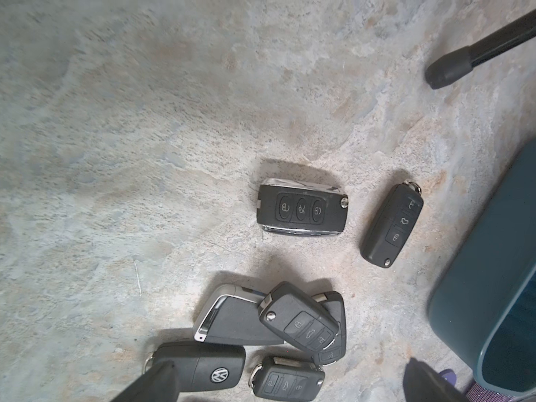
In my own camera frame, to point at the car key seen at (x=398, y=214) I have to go up.
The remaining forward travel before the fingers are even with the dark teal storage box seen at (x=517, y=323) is 0.151 metres.
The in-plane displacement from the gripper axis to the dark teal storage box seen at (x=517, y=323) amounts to 0.268 metres to the right and 0.135 metres down.
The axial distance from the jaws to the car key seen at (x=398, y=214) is 0.113 metres.
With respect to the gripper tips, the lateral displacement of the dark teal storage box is 0.268 metres to the right.
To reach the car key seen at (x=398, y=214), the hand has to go right.
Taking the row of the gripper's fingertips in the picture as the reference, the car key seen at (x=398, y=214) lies above it.
